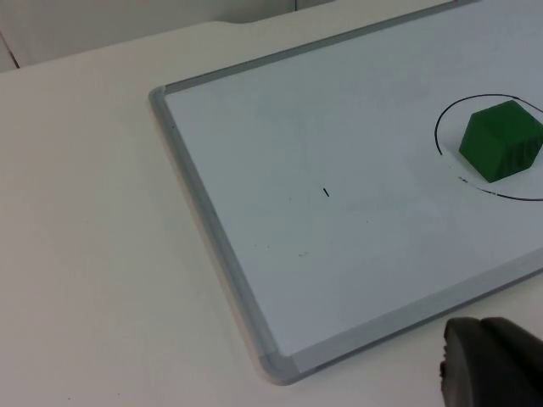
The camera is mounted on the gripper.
depth from camera for the point at 291,96
Answer in cm. No need to be exact. Use a full sentence.
Answer: The distance from the camera to the point at 291,96 is 60 cm.
Of the point at 89,82 and the point at 165,242, which has the smaller depth? Use a full sentence.
Answer: Between the point at 89,82 and the point at 165,242, the one that comes first in depth is the point at 165,242.
Tell me how far into the scene the point at 273,160 sits, measured from the camera. Answer in cm. No need to be exact. Use a full sentence.
Answer: In camera coordinates, the point at 273,160 has a depth of 53 cm.
Find the depth of the point at 236,374. Answer in cm. No need to be exact. Use a full sentence.
Answer: The estimated depth of the point at 236,374 from the camera is 39 cm.
